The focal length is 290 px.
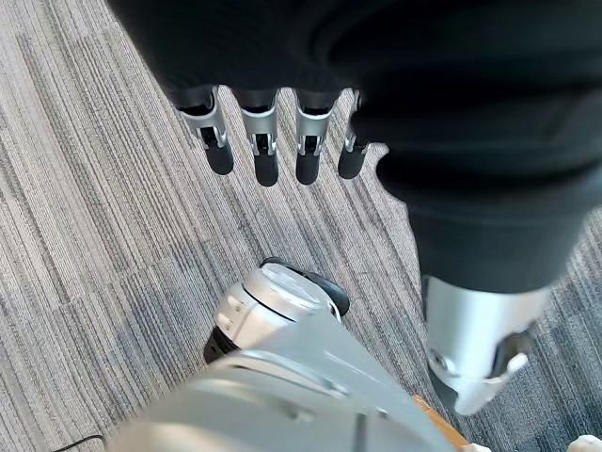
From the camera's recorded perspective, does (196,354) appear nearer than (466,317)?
No

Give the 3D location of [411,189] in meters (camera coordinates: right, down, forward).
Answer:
(0.023, -0.012, 0.065)

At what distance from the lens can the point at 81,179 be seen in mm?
538

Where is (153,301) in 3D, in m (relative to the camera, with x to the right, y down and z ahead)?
(-0.275, 0.105, 0.529)

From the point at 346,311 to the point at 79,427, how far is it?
19.75 inches

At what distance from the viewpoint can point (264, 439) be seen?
94 millimetres

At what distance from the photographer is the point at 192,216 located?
547mm

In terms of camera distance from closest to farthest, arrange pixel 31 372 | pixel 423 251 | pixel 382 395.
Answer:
1. pixel 423 251
2. pixel 382 395
3. pixel 31 372

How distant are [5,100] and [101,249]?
1.111 ft

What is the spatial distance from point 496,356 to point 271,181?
15.4 centimetres

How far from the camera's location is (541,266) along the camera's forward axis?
0.063m

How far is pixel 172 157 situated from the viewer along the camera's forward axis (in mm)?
550

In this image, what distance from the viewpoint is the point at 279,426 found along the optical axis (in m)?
0.100

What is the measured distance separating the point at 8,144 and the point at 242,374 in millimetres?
705

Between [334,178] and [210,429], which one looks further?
[334,178]

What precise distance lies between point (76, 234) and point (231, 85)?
23.66 inches

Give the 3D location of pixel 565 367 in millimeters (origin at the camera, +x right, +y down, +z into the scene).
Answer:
(469, 226, 533)

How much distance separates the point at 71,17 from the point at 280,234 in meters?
0.573

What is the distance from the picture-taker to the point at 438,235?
6.8cm

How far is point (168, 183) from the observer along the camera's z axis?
0.547 meters

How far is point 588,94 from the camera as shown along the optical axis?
4.3cm

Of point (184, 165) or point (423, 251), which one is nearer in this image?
point (423, 251)

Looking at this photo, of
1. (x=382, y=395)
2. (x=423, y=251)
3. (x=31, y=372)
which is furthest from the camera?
(x=31, y=372)
